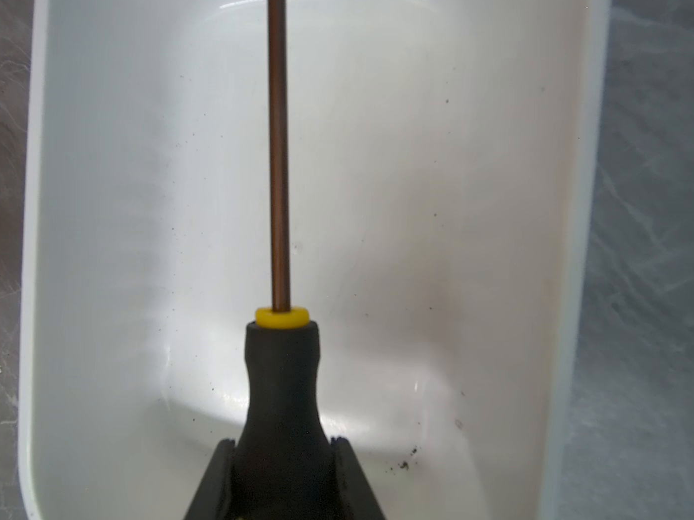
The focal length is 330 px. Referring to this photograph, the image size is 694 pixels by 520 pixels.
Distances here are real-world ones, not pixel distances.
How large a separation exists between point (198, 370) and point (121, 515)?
60mm

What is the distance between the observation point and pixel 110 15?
0.382ft

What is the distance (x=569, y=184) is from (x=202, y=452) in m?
0.177

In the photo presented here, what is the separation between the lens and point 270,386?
77 mm

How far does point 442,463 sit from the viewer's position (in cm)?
14.6

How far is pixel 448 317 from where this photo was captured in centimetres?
15.2

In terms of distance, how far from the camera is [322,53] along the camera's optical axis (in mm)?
156

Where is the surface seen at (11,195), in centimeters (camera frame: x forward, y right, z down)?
(16.4, -19.3, -3.5)

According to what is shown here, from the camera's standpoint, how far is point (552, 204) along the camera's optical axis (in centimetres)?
9.6

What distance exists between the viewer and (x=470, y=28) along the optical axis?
144mm

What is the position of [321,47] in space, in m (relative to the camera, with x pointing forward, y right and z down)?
(0.156, -0.013, -0.092)

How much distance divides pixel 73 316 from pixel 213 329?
60mm

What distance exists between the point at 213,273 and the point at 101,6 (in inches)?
4.23

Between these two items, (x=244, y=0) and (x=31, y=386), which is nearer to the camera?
(x=31, y=386)

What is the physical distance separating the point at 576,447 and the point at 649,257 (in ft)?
0.262

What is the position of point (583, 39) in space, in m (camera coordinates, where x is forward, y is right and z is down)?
(0.092, 0.056, -0.050)

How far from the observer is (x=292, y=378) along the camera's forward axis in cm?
7.8

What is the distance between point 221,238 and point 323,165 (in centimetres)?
5.9

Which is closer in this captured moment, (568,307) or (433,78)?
(568,307)

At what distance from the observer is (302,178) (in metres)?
0.156

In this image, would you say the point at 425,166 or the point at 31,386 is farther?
the point at 425,166
